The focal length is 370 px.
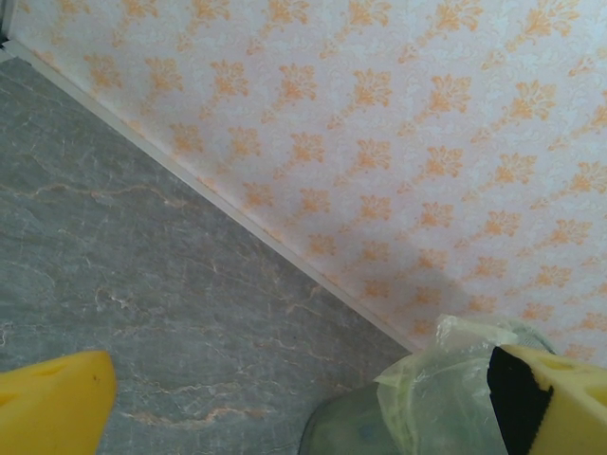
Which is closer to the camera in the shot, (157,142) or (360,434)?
(360,434)

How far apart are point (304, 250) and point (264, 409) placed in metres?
0.283

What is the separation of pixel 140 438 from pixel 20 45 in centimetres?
54.4

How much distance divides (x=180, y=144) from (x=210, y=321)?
28.0 cm

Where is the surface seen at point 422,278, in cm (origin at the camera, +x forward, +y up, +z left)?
(66.2, -8.9, -22.0)

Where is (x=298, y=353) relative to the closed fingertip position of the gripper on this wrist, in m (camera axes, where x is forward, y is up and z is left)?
(0.460, -0.151, 0.002)

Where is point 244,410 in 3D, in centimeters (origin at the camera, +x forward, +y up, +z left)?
(45.5, -22.4, 6.7)

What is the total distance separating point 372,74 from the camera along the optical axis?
45.8 cm

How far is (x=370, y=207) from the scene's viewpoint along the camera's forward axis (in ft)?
1.925

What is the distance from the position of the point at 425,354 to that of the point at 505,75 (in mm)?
328

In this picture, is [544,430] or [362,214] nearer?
[544,430]

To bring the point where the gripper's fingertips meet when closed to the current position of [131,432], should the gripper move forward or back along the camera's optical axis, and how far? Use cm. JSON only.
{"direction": "forward", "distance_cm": 27.4}

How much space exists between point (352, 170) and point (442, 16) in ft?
0.726

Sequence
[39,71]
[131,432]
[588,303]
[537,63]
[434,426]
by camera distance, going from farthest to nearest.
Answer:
[588,303] > [39,71] > [537,63] > [131,432] > [434,426]

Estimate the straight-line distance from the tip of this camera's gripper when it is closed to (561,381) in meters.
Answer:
0.054

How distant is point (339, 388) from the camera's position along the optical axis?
0.571 m

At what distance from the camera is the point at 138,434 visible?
0.371 meters

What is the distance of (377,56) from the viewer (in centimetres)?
44.4

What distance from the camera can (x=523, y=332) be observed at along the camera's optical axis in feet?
1.342

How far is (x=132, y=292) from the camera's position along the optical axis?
0.438 meters

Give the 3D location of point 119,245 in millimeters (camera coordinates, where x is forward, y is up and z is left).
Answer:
(455, -20, 220)

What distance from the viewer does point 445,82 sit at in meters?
0.447

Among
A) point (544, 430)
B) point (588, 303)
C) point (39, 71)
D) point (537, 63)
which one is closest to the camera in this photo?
point (544, 430)

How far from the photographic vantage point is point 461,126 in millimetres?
476

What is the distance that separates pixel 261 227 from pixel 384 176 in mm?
227

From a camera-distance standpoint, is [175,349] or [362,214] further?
[362,214]

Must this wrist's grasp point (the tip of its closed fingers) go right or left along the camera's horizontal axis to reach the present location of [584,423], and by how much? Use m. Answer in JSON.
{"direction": "right", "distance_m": 0.047}
